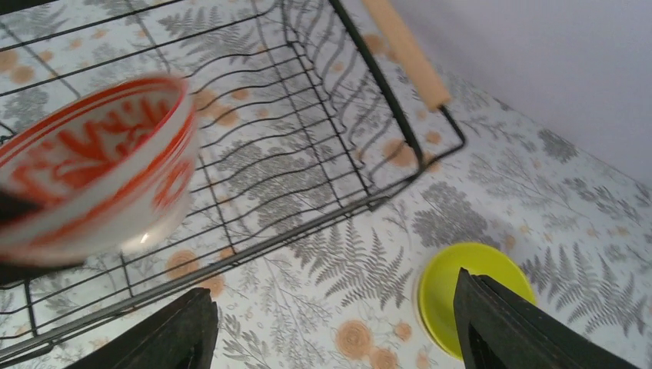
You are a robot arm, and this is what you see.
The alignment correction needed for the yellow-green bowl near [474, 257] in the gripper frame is 0.15 meters right and 0.14 meters down.
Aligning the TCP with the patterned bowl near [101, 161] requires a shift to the left.
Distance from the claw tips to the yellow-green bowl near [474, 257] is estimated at 0.29 meters.
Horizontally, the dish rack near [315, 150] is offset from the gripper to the left.
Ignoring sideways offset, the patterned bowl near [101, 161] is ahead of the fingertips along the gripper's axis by 0.11 meters.
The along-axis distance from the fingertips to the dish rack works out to 0.35 meters.
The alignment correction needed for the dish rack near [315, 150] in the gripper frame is 0.03 meters left and 0.07 meters down.
